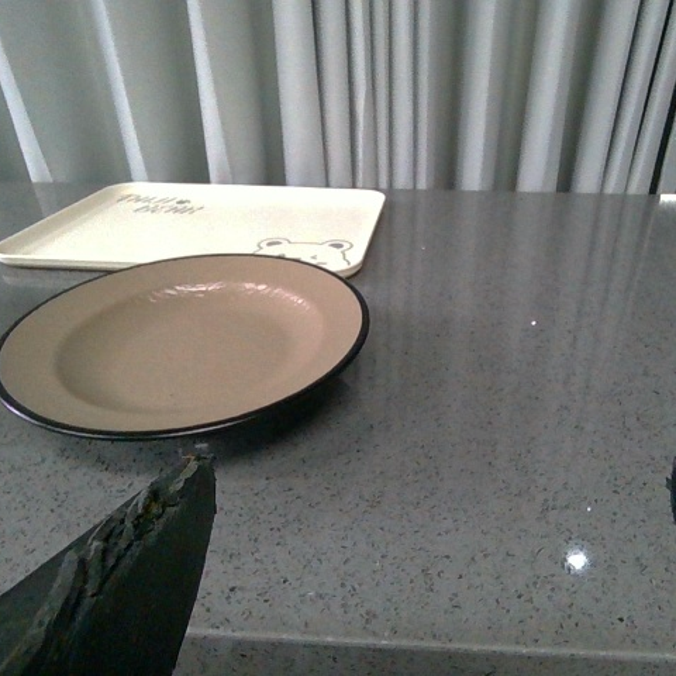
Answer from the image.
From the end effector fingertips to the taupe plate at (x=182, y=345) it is 0.33 m.
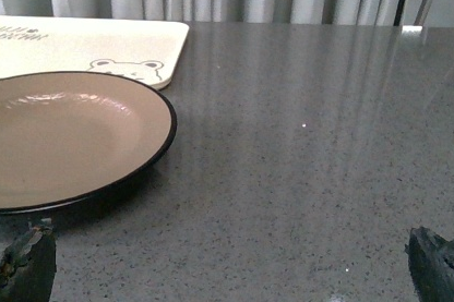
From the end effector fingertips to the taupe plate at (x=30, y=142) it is 0.33 m.
